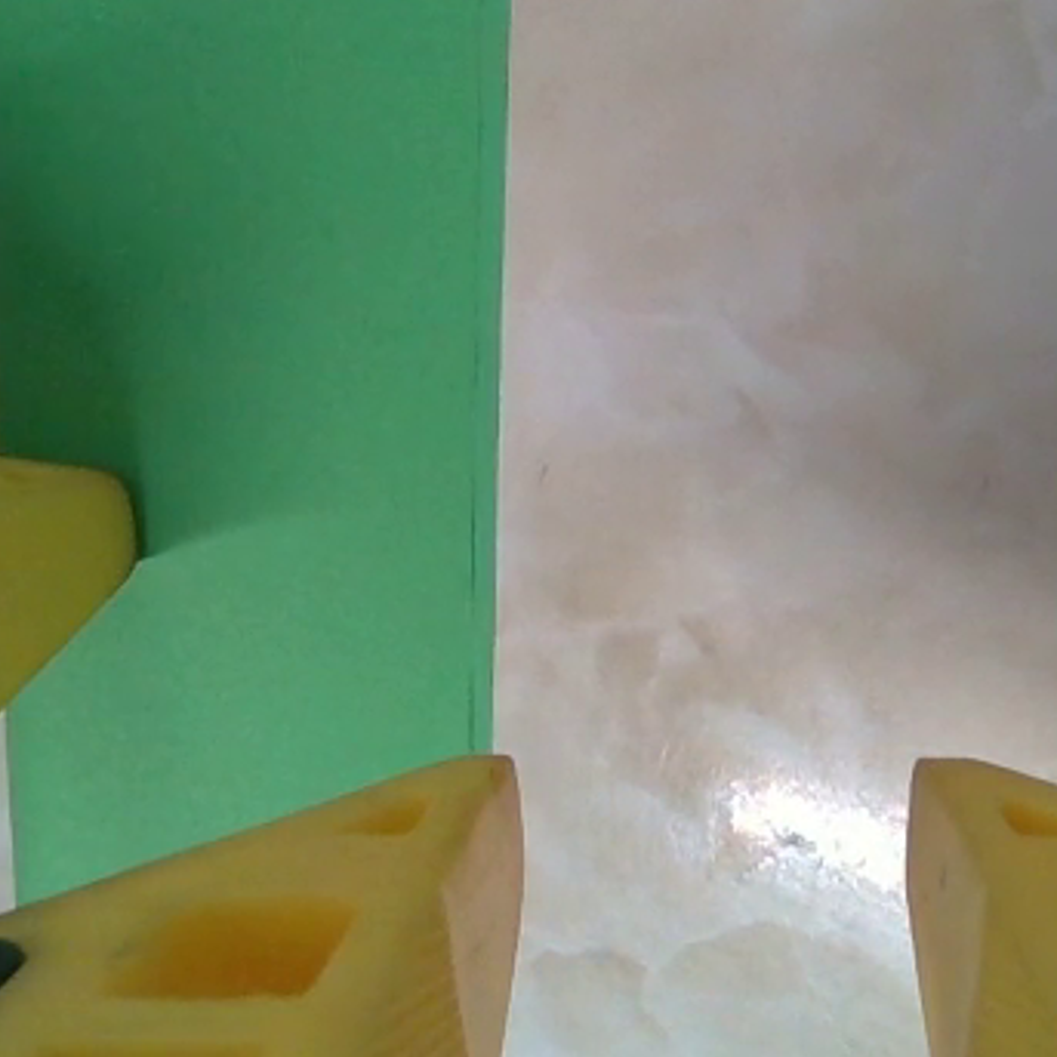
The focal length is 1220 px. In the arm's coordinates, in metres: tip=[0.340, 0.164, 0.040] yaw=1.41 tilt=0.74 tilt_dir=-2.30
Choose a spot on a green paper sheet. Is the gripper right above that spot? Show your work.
Green paper sheet: pixel (248, 23)
Where the gripper would land: (903, 707)
Offset right in the image ≈ -0.095 m
Offset up in the image ≈ 0.076 m
Image right, in the arm's axes = (cos(yaw), sin(yaw)) = (cos(1.41), sin(1.41)) = (0.160, 0.987)
Image up, in the arm's axes = (-sin(yaw), cos(yaw)) = (-0.987, 0.160)
Move = offset right × image right + offset up × image up = -0.095 × (0.160, 0.987) + 0.076 × (-0.987, 0.160) = (-0.090, -0.082) m
Goal = tip + move = (0.340, 0.164) + (-0.090, -0.082) = (0.250, 0.082) m
Length of the move = √((-0.090)² + (-0.082)²) = 0.122 m
Lined up (within 0.02 m)? 0.122 ≥ 0.02, so no
